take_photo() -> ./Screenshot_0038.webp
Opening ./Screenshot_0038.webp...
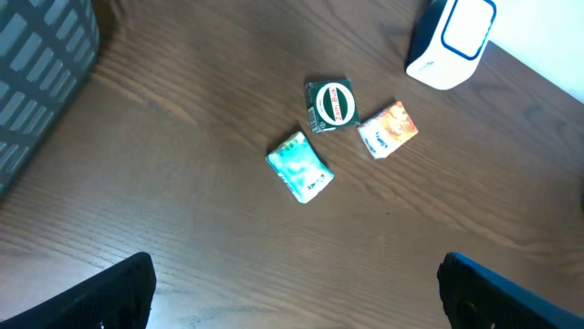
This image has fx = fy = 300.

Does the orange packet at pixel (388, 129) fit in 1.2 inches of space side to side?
No.
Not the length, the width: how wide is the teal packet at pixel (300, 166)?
2.0 inches.
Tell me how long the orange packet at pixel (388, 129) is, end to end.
3.1 inches.
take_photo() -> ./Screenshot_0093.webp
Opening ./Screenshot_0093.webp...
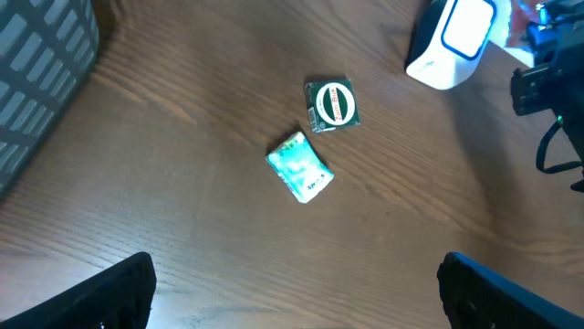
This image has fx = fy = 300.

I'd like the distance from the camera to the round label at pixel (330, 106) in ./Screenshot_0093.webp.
15.4 inches.
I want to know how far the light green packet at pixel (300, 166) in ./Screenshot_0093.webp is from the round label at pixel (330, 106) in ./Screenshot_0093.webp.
3.7 inches.
